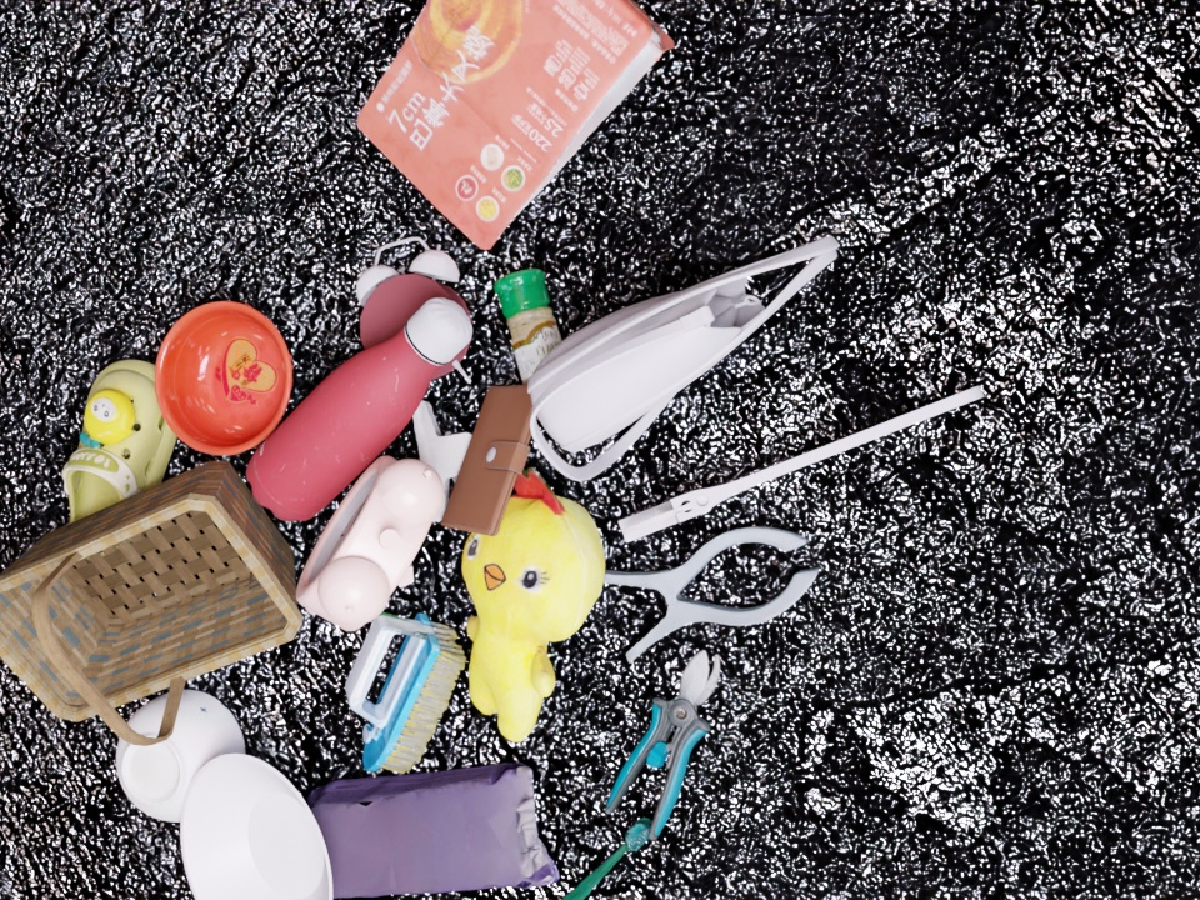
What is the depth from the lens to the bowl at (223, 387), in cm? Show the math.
Edges: (223, 300), (223, 455)
Actual size parallel to the image plane: about 13.3 cm
Size in pixels = 455 - 300 = 155 px
Focal length: about 1150 px
Depth = focal length * actual size / size in pixels = 1150 * 13.3 / 155 = 98.7 cm
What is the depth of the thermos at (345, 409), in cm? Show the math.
Edges: (463, 307), (263, 507)
Actual size parallel to the image plane: about 22.2 cm
Size in pixels = sqrt((463 - 263)^2 + (507 - 307)^2) = 283 px
Depth = focal length * actual size / size in pixels = 1150 * 22.2 / 283 = 90.2 cm
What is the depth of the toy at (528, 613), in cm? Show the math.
Edges: (576, 503), (475, 708)
Actual size parallel to the image plane: about 17.6 cm
Size in pixels = sqrt((576 - 475)^2 + (708 - 503)^2) = 229 px
Depth = focal length * actual size / size in pixels = 1150 * 17.6 / 229 = 88.4 cm
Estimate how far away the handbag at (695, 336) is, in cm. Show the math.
Edges: (568, 477), (826, 236)
Actual size parallel to the image plane: about 24.2 cm
Size in pixels = sqrt((826 - 568)^2 + (477 - 236)^2) = 353 px
Depth = focal length * actual size / size in pixels = 1150 * 24.2 / 353 = 78.8 cm
